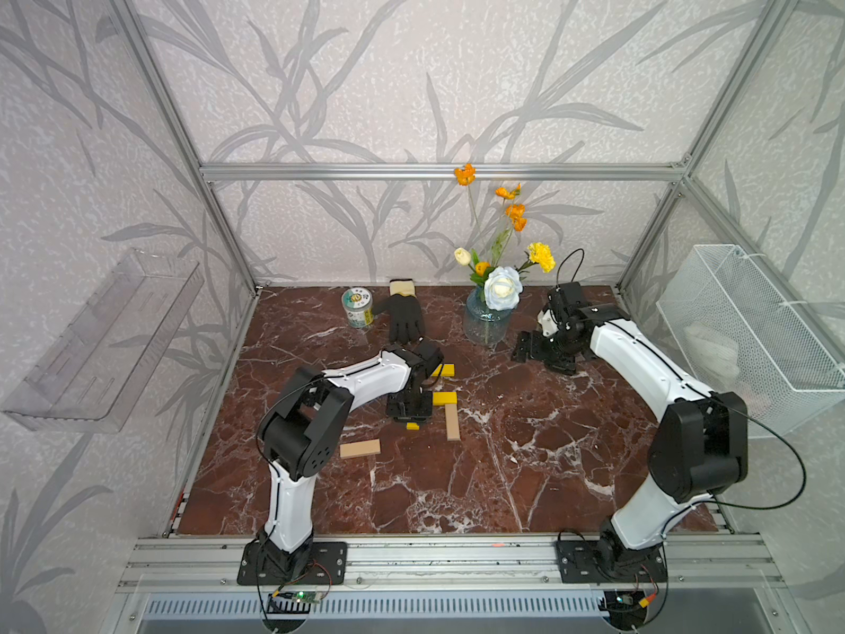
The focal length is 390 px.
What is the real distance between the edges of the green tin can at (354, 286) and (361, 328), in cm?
12.1
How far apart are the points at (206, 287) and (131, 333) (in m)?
0.289
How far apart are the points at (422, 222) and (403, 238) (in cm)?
8.0
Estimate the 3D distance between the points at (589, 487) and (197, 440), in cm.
93.0
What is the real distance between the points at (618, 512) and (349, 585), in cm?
50.4
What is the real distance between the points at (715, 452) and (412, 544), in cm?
56.4
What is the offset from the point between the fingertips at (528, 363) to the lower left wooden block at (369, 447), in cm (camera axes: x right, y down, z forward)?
-36.6, 19.2, -0.4
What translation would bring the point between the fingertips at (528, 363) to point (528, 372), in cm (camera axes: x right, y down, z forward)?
3.9, 4.0, 13.8
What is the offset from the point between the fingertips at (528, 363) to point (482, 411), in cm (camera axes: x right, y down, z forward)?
-9.7, 12.5, 6.3
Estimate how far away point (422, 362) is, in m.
0.717
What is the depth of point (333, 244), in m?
1.161
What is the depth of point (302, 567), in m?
0.679
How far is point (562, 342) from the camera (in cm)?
74.3
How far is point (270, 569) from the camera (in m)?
0.690
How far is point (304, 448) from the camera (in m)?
0.508
